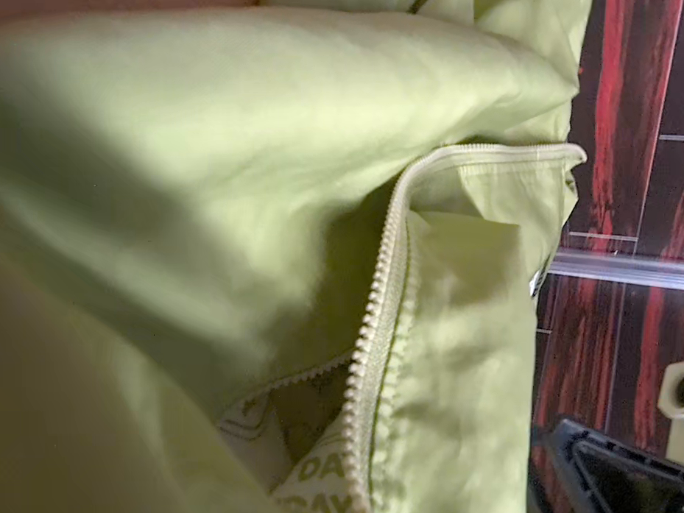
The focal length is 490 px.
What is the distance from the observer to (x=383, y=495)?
0.411ft

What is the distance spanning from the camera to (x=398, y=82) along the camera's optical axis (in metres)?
0.156

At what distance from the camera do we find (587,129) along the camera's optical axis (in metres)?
0.630

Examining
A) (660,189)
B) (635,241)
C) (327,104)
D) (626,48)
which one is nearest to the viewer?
(327,104)

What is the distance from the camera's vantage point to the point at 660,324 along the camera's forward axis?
29.41 inches

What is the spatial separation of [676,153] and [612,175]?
0.290 feet

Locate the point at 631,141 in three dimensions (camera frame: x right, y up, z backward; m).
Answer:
(0.380, 0.140, -0.617)

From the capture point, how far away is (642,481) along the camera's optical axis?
210 millimetres

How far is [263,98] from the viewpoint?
0.119 m

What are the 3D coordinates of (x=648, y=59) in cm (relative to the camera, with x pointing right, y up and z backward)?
(33.7, 20.0, -52.3)

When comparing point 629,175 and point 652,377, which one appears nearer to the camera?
point 629,175

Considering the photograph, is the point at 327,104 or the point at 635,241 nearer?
the point at 327,104

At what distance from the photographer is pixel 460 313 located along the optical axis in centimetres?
16.8

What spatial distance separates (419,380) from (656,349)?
767 millimetres

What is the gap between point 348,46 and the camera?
14.4 centimetres

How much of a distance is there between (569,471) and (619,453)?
0.030m

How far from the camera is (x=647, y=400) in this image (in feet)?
2.283

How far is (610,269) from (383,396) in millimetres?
819

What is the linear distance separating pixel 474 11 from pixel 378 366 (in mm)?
197

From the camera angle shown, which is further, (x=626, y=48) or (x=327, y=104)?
(x=626, y=48)

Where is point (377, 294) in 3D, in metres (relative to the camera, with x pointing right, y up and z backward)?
(0.011, -0.011, -0.146)

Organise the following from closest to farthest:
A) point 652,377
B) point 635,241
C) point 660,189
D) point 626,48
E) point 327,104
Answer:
point 327,104, point 626,48, point 660,189, point 652,377, point 635,241

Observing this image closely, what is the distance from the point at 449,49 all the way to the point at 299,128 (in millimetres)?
82
